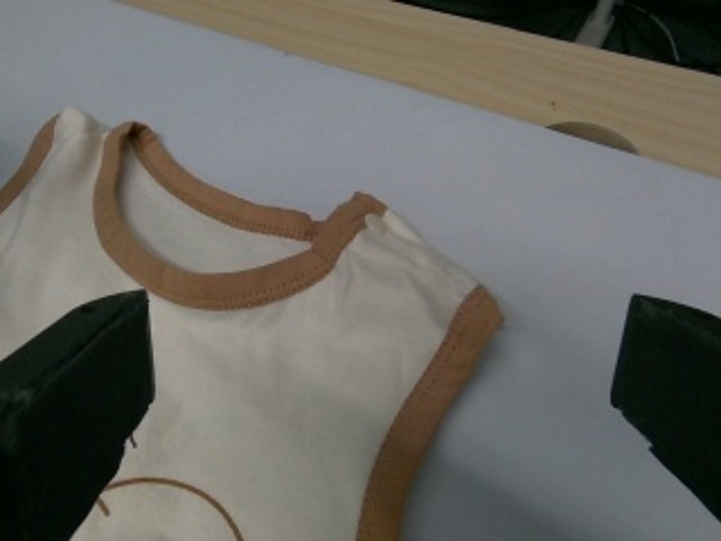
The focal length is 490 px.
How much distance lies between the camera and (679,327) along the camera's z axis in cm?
7.7

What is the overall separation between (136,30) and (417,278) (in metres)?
0.226

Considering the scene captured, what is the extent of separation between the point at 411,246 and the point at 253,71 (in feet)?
0.445

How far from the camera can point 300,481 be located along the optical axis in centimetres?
13.4

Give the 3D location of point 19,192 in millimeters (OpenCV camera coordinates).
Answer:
(-146, -33, 201)

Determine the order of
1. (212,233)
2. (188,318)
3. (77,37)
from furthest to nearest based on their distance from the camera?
(77,37) > (212,233) > (188,318)

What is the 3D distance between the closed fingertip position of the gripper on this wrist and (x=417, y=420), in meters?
0.049

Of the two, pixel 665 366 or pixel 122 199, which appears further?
pixel 122 199

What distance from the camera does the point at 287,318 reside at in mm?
162

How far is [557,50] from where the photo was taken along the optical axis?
27.2 centimetres

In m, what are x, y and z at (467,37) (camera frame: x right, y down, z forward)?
(0.061, -0.133, 0.282)

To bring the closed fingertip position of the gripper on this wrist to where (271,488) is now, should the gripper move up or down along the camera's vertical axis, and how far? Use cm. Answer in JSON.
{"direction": "down", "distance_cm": 5.4}

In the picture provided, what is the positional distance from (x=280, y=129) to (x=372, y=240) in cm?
8.1

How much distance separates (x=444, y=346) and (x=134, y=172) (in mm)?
148

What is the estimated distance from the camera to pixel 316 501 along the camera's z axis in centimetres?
13.1

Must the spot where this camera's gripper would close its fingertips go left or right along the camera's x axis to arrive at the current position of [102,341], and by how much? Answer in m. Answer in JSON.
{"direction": "left", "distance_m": 0.040}

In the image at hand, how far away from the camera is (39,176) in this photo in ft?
0.664

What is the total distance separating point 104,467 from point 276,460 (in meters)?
0.073

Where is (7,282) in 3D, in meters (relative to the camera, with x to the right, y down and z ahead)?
(-0.132, 0.005, 0.176)

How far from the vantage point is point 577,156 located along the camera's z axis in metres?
0.199

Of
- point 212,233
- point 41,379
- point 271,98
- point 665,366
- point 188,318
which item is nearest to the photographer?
point 41,379

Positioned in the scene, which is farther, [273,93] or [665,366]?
[273,93]

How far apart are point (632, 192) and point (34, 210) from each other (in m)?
0.236

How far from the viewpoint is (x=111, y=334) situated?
0.072 meters

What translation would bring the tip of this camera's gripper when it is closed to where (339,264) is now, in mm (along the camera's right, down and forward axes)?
(-10, -8, 56)

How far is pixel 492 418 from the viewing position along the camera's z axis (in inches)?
5.63

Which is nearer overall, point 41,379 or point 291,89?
point 41,379
